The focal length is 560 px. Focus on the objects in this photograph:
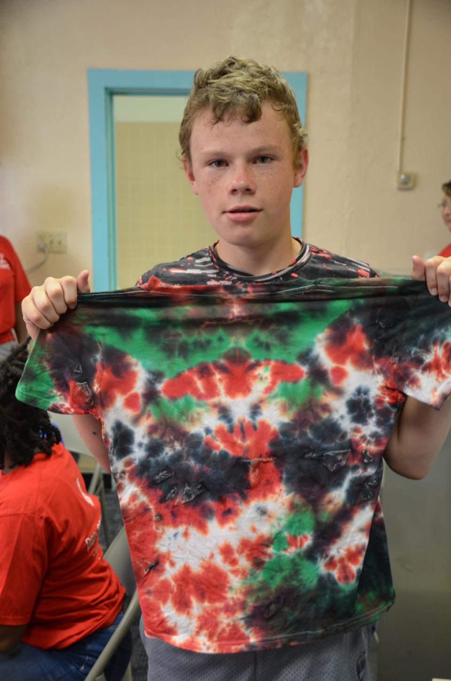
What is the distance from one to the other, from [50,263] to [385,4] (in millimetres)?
2528

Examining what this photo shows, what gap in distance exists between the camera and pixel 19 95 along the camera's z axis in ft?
11.1

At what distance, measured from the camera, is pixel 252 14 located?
3285 millimetres

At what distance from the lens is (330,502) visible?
0.90 metres

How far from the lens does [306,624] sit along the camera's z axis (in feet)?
2.89

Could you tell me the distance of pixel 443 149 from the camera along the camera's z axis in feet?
11.3

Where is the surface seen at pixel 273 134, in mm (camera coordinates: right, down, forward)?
(77, -335, 916)

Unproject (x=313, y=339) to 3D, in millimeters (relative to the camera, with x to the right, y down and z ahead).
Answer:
(143, -2, 917)

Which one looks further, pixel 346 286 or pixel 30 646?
pixel 30 646

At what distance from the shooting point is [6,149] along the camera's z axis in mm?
3455

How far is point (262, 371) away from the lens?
2.98ft

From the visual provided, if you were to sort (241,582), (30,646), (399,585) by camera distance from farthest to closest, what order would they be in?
(399,585) > (30,646) > (241,582)

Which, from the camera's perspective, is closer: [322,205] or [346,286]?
[346,286]

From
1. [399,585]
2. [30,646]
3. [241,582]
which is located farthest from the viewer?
[399,585]

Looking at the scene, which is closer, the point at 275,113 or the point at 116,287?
the point at 275,113

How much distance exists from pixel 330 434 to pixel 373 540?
203 mm

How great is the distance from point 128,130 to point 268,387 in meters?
3.25

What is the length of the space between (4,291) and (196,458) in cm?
245

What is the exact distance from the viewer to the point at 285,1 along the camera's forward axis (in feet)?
10.8

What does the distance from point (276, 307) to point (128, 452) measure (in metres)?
0.34

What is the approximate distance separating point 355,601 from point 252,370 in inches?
16.0

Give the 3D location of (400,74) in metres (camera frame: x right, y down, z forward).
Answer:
(1.04, -1.58, 3.36)

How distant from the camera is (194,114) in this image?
3.12 feet
